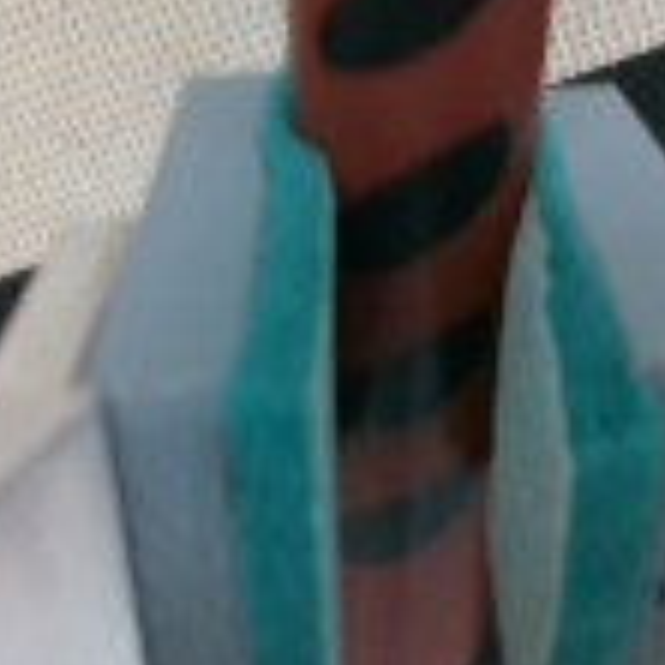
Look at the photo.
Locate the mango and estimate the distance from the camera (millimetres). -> There isn't a mango in this view.
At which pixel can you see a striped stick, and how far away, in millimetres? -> (410, 200), 69 millimeters
